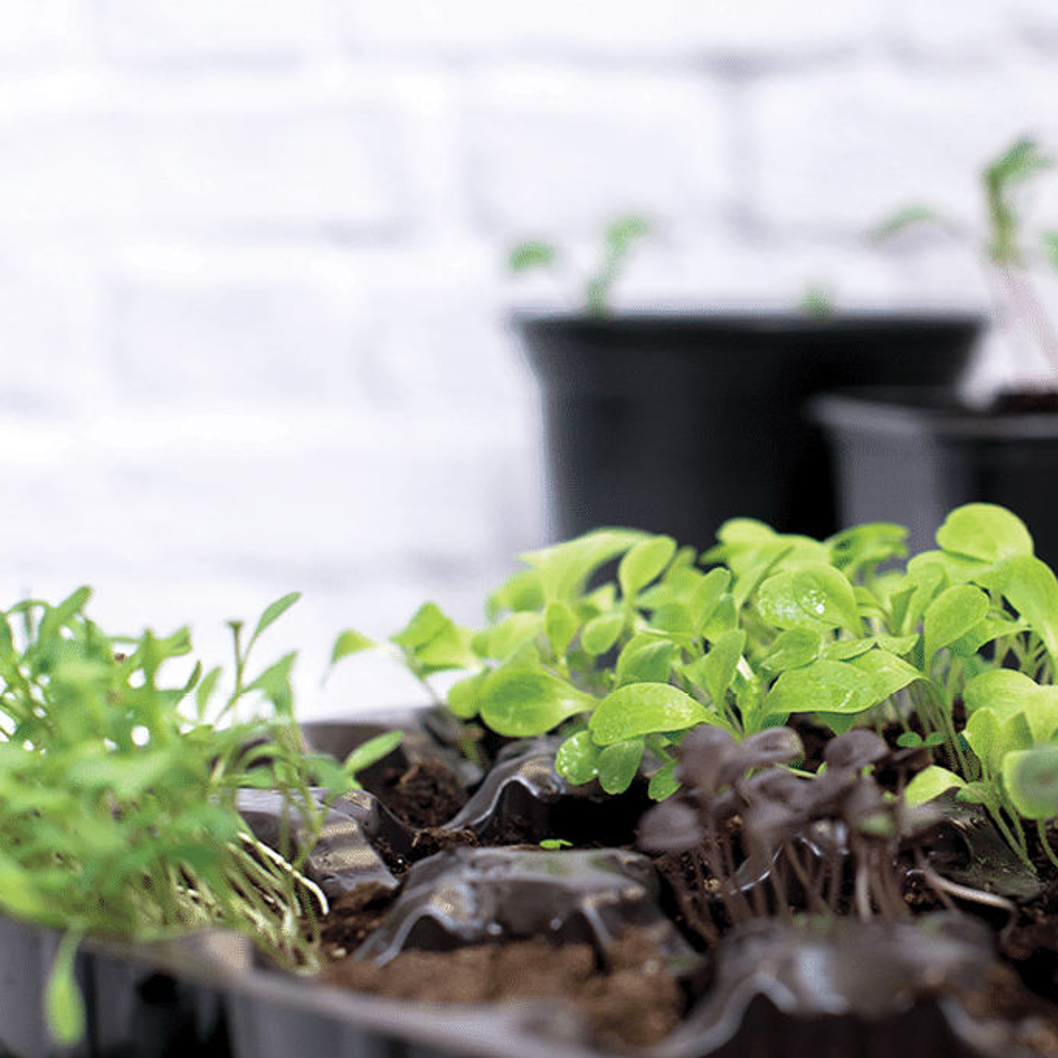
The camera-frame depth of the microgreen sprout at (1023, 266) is 559 mm.
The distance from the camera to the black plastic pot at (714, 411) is 573 mm.
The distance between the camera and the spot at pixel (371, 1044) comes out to 320 mm.
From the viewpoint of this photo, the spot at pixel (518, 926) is 344 mm away.
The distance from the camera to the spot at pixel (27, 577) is 631 mm.
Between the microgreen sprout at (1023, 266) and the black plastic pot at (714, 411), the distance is 77 mm.
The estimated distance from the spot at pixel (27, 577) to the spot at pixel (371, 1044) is 334 mm.
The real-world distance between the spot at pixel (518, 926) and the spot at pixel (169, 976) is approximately 49 mm.
